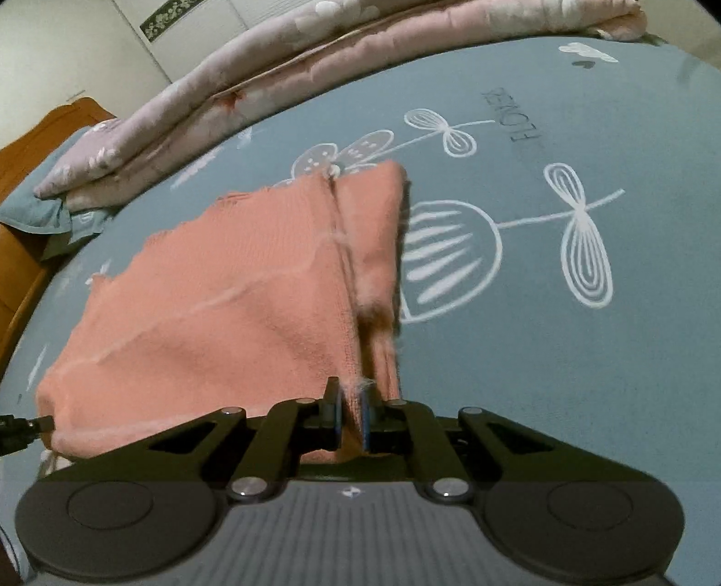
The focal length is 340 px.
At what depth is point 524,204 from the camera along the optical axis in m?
0.20

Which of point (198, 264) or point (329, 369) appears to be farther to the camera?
point (198, 264)

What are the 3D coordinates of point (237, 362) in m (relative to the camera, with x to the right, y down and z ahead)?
(-0.070, 0.039, 0.181)

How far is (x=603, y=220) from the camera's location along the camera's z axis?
16.8 centimetres

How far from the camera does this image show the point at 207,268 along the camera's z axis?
0.26 meters

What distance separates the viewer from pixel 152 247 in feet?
1.17

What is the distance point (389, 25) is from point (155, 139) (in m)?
0.61

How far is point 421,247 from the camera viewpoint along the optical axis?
0.21m

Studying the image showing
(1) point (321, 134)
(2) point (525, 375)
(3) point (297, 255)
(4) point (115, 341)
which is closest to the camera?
(2) point (525, 375)

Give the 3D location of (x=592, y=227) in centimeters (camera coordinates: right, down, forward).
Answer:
(14.0, -4.1, 16.9)

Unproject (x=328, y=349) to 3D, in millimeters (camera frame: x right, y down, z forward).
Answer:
(-14, 25, 147)

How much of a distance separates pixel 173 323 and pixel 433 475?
0.759 feet

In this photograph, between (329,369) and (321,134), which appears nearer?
(329,369)

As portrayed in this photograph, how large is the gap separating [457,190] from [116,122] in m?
1.32

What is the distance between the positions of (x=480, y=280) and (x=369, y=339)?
6.9 cm

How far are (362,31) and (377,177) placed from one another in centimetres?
47.2

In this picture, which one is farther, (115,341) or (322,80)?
(322,80)

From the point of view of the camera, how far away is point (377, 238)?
0.21m

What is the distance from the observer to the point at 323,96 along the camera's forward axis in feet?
1.84

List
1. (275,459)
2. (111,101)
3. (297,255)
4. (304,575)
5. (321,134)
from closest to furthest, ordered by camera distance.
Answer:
(304,575)
(275,459)
(297,255)
(321,134)
(111,101)

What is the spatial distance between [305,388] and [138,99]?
2398mm

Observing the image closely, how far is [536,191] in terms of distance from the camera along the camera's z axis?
0.20 meters

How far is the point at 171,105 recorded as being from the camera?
0.62 m
